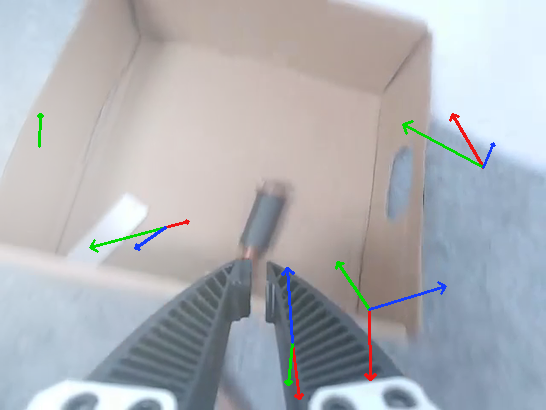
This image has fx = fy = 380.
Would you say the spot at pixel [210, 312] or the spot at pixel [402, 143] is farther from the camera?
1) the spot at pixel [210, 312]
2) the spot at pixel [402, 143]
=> 2
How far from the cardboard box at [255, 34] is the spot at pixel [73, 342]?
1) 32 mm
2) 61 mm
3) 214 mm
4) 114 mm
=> 3
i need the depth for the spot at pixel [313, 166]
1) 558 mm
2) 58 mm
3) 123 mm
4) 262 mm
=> 4
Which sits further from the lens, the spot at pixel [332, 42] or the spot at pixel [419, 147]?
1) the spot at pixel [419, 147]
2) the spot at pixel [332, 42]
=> 2
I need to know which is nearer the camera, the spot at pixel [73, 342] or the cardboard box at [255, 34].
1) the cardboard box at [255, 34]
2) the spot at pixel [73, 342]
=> 2
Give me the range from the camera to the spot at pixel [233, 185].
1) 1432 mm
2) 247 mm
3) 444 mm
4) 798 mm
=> 2
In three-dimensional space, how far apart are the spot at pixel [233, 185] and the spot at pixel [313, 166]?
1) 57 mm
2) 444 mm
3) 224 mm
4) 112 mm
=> 1
